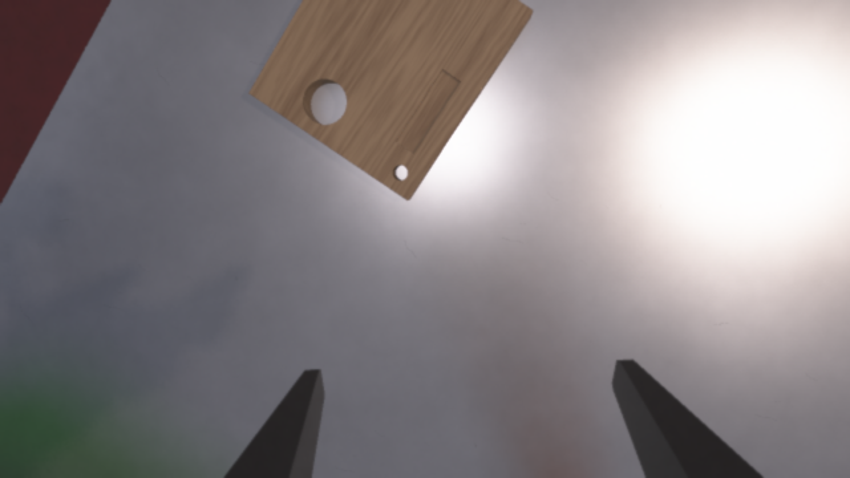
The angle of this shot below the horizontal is 81 degrees.
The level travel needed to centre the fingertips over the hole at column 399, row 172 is 77 millimeters.
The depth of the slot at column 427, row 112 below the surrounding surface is 3 millimeters.
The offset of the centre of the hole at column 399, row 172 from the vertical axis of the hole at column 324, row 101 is 82 millimeters.
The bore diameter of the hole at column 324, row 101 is 36 millimeters.
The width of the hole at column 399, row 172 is 12 millimeters.
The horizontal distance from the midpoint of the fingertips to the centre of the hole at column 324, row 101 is 159 millimeters.
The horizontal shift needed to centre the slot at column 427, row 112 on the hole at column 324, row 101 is 83 millimeters.
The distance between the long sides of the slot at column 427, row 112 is 17 millimeters.
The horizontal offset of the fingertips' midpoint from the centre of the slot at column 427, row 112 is 104 millimeters.
